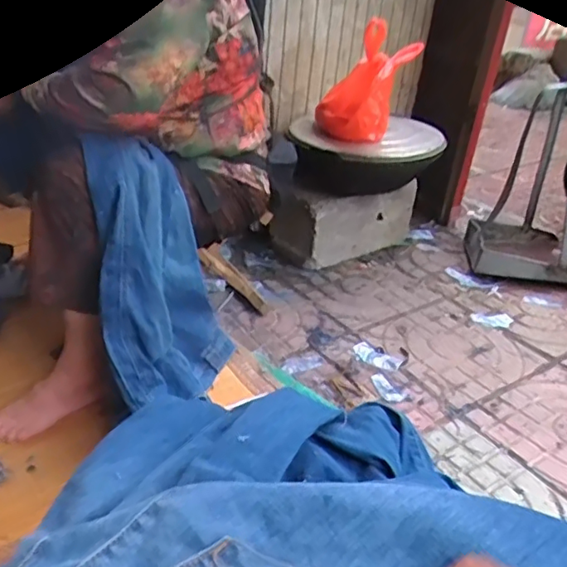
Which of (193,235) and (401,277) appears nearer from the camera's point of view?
(193,235)

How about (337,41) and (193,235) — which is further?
(337,41)

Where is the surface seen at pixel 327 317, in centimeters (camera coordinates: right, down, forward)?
(10.0, 7.7, 133.2)

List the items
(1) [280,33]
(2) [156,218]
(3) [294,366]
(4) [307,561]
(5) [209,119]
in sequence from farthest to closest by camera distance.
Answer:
(1) [280,33], (3) [294,366], (5) [209,119], (2) [156,218], (4) [307,561]

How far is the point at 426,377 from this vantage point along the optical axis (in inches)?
46.30

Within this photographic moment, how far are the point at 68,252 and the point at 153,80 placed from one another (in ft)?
0.927

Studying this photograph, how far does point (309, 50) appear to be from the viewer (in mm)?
1454

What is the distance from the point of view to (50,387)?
1002 millimetres

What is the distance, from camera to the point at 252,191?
109.3 centimetres

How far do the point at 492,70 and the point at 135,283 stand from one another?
107.6 centimetres

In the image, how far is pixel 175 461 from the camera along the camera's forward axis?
497 mm

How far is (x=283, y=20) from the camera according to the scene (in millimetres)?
1380

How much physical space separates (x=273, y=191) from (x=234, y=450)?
2.505 ft

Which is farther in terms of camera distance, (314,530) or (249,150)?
(249,150)

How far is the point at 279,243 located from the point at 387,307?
35.4cm

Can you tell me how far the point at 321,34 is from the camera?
145.2 centimetres

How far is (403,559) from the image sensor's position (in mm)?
331

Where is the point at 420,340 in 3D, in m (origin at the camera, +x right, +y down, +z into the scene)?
(0.299, 0.124, 1.265)

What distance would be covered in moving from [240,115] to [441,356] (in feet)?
2.126

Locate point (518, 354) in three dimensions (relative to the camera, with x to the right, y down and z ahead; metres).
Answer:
(0.516, 0.155, 1.275)

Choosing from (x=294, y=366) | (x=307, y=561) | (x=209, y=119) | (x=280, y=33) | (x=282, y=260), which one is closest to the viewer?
(x=307, y=561)

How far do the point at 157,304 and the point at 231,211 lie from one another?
275mm

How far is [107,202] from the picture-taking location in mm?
847
